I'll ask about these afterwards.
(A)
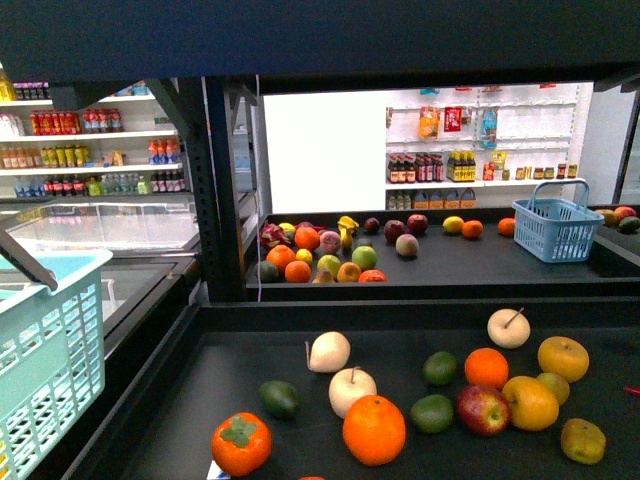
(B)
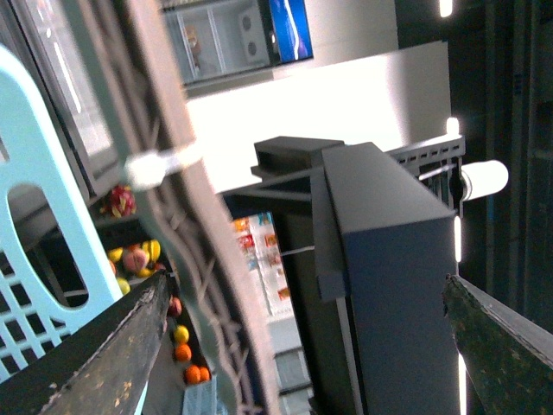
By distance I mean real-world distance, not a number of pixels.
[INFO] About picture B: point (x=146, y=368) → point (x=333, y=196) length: 34.3 centimeters
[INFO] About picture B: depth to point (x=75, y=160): 71.3 centimeters
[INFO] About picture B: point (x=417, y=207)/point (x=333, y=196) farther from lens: point (x=333, y=196)
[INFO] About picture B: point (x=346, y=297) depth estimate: 34.7 centimeters
